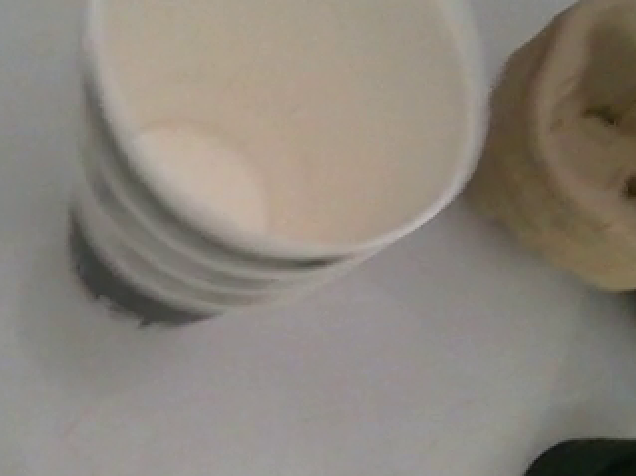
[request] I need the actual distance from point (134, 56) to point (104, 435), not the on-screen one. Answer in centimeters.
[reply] About 14.5 centimeters, straight-line.
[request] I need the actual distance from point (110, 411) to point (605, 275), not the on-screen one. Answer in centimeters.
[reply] About 20.3 centimeters, straight-line.
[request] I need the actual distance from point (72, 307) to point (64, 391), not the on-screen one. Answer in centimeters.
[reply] About 3.2 centimeters, straight-line.
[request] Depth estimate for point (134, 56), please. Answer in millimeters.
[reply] Estimated at 202 millimeters.
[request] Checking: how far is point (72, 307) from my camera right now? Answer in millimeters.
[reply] Its depth is about 288 millimeters.
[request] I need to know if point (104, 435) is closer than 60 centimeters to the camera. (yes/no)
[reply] Yes.
